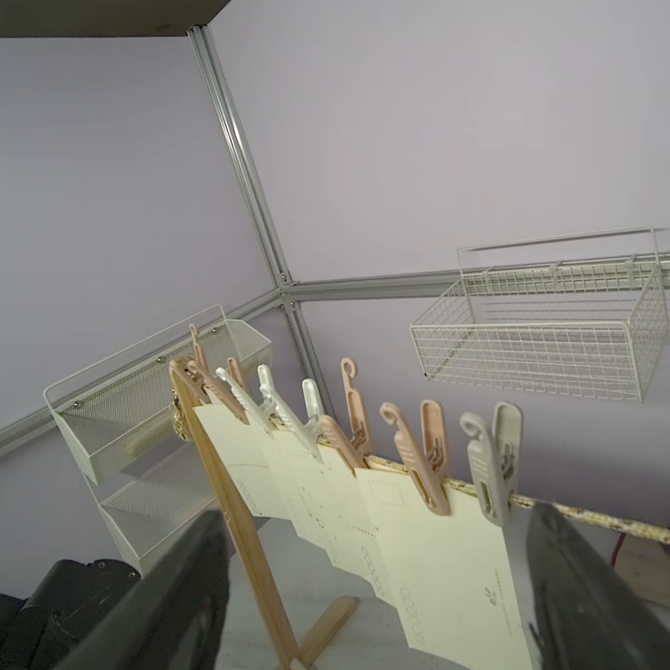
side offset from the gripper to the white clothespin at column 494, row 444 ... right: 0.049 metres
jaw tips to the white clothespin at column 494, row 444 forward along the approach axis ... 0.069 metres
